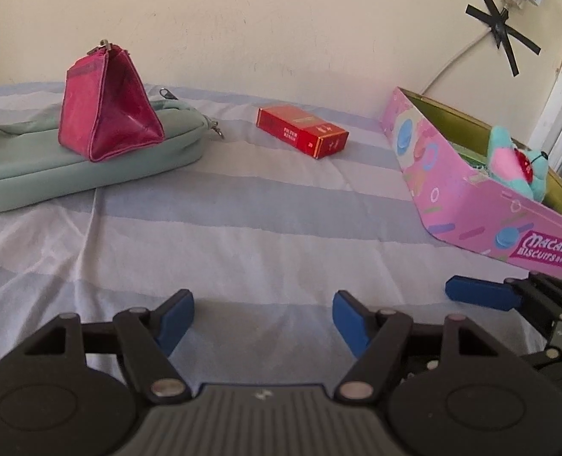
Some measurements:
Query: Along the viewing direction, how far away is the teal-and-pink plush toy at pixel (514, 164) in cm?
Result: 27.2 cm
Query: Depth of the red carton at pixel (302, 131) from the viewer in cm?
Result: 30.7 cm
Query: At what distance from the camera does point (252, 71) appear in cm?
Result: 41.8 cm
Query: Tell which is farther away: point (430, 140) or the flat mint-green bag at pixel (78, 160).
Result: Point (430, 140)
Query: From where this photo was taken, how far away is the magenta triangular pouch at pixel (109, 112) in cm?
Result: 16.0 cm
Query: Please compute the straight-line distance between the flat mint-green bag at pixel (78, 160) and the teal-and-pink plush toy at pixel (514, 164). Report lengths in cm.
Result: 39.8 cm
